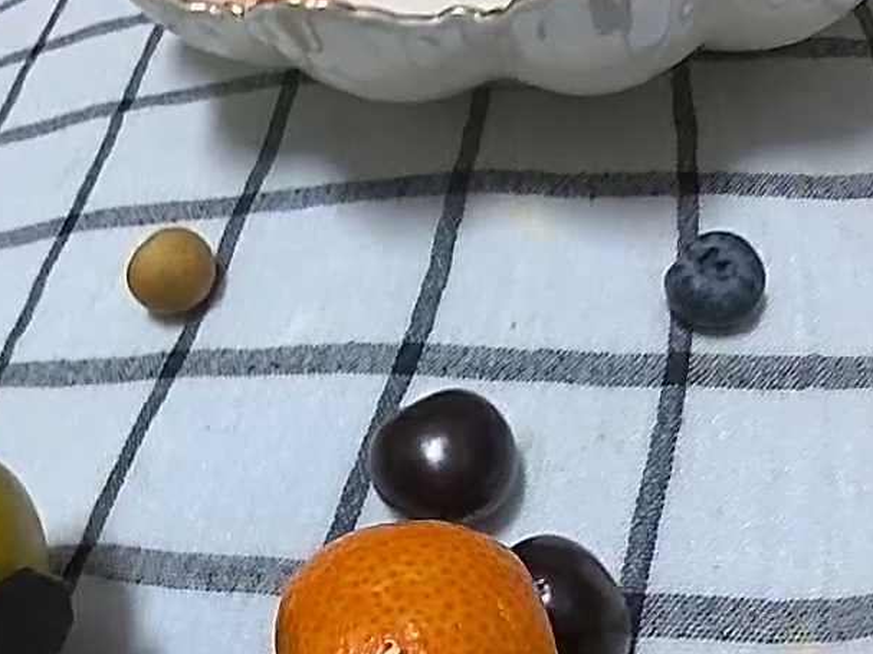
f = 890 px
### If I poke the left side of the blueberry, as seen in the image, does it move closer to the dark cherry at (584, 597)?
no

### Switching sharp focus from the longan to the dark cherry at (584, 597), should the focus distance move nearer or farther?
nearer

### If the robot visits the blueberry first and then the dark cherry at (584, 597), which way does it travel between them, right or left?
left

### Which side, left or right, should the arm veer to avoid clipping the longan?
right

